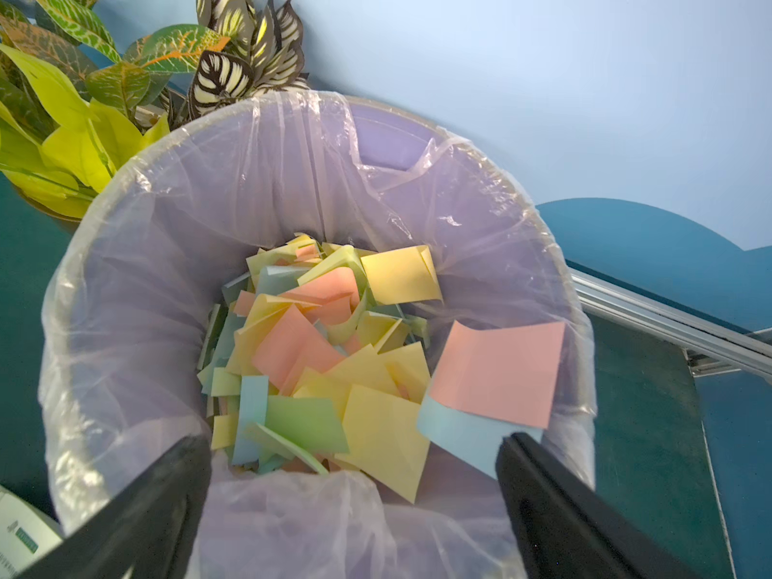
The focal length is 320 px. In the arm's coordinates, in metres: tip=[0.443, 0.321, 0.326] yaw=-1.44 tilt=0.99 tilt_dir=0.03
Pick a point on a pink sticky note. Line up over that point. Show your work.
Pink sticky note: pixel (494, 379)
Where the gripper would land: (328, 467)
Error right in the picture ≈ 0.090 m
Error up in the picture ≈ 0.041 m
Picture right, in the arm's axes = (cos(yaw), sin(yaw)) = (cos(-1.44), sin(-1.44)) = (0.130, -0.991)
Picture up, in the arm's axes = (-sin(yaw), cos(yaw)) = (0.991, 0.130)
Move = error right × picture right + error up × picture up = 0.090 × (0.130, -0.991) + 0.041 × (0.991, 0.130) = (0.052, -0.084) m
New position = tip + move = (0.443, 0.321) + (0.052, -0.084) = (0.495, 0.237) m
Length of the move = √(0.052² + (-0.084)²) = 0.099 m
Already lined up (within 0.02 m)? 0.099 ≥ 0.02, so no
